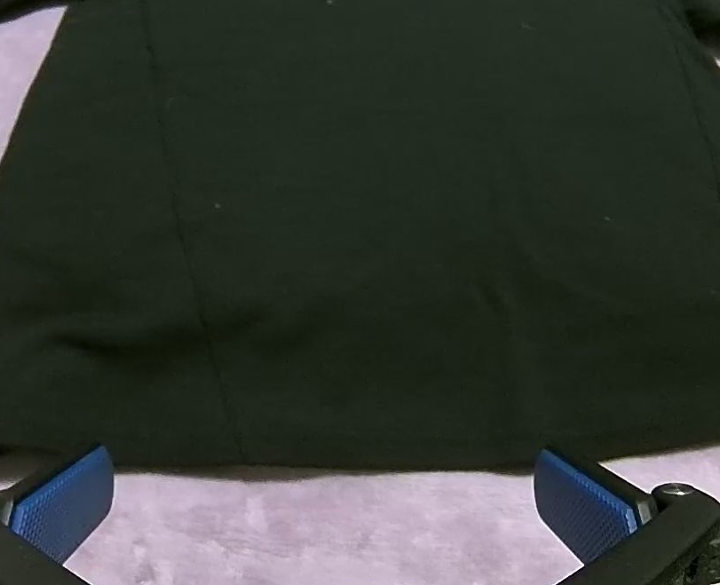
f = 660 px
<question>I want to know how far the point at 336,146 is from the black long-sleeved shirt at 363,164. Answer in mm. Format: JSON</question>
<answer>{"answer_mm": 17}</answer>
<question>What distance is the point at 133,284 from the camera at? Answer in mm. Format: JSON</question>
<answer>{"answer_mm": 259}</answer>
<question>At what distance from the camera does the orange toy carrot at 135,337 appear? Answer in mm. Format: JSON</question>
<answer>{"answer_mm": null}</answer>
